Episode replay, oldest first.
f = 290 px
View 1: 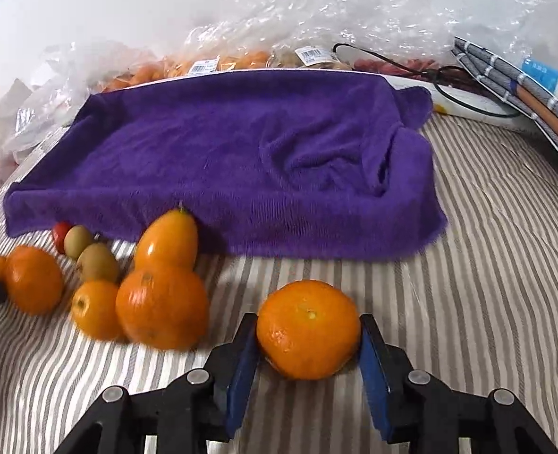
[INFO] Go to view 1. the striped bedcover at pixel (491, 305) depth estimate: 11.8 centimeters
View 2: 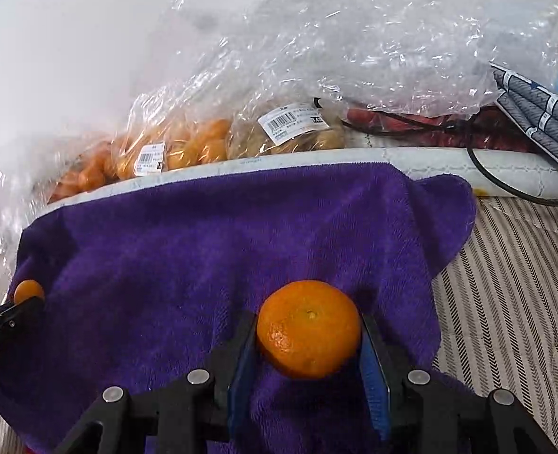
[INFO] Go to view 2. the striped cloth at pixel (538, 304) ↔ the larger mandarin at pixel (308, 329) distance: 13.8 centimeters
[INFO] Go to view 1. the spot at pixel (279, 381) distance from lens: 10.9 centimeters
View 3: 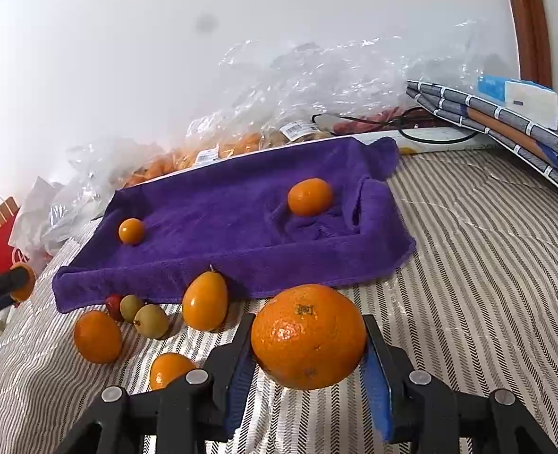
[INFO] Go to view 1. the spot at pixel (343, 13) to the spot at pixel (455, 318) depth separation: 20.4 centimeters
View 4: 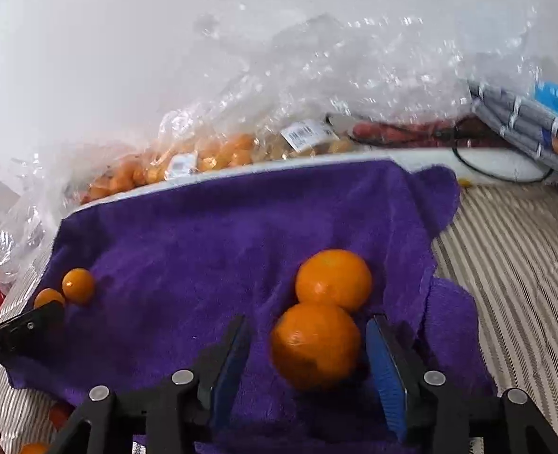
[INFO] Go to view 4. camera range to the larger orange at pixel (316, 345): 11.0 centimeters
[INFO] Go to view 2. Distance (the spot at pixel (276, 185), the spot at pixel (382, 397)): 14.7 centimeters
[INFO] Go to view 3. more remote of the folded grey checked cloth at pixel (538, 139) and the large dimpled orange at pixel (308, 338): the folded grey checked cloth
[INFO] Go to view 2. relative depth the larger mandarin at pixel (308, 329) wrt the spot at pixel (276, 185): -9.2 centimeters
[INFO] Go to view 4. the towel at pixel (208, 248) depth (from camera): 23.3 centimeters
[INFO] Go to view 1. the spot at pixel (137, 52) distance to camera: 37.4 centimeters
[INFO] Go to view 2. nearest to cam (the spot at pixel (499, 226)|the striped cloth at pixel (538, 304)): the striped cloth at pixel (538, 304)
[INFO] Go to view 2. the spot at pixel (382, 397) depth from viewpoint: 6.7 centimeters
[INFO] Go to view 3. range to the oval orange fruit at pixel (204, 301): 18.2 centimeters
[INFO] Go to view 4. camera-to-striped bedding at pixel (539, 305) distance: 12.0 centimeters
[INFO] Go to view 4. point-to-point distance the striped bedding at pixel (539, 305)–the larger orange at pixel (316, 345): 14.4 centimeters
